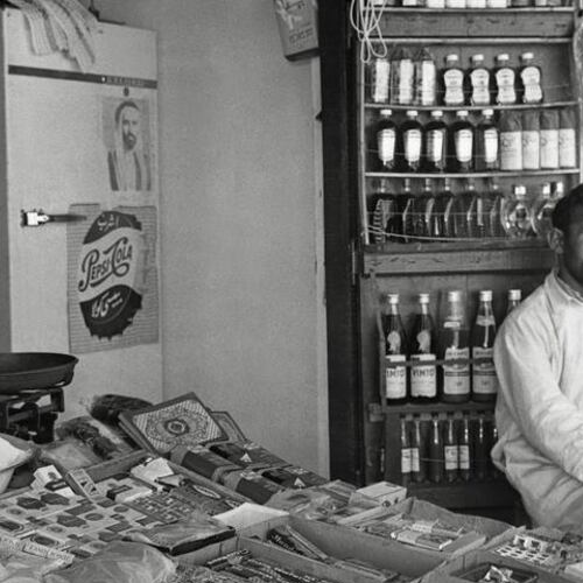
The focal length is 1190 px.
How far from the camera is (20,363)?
139 inches

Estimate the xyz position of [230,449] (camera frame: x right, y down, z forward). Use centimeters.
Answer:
(-16, 42, 320)

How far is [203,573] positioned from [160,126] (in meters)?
3.30

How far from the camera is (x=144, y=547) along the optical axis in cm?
226

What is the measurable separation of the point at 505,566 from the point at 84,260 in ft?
9.66

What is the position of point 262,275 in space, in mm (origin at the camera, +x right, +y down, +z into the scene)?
(-121, -67, 5072)

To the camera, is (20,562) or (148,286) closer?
(20,562)

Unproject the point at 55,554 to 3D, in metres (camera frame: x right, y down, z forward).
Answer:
(-0.45, 0.50, 2.28)

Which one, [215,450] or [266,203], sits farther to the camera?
[266,203]

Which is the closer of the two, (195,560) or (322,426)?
(195,560)

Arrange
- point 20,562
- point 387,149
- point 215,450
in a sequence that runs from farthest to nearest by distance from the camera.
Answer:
point 387,149
point 215,450
point 20,562

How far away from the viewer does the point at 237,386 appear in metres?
5.16

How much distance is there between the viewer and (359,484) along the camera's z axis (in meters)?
4.86

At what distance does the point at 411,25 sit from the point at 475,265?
977 mm

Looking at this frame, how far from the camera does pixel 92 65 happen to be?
4938mm

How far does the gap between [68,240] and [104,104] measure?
613 millimetres

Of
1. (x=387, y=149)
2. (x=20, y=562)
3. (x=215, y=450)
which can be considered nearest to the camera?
(x=20, y=562)

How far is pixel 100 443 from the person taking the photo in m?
3.17

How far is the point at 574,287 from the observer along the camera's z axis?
4.00m

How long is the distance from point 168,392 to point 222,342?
360mm

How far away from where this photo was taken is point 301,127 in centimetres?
493

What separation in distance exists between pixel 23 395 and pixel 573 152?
2.54 metres

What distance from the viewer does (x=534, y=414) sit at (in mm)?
3791
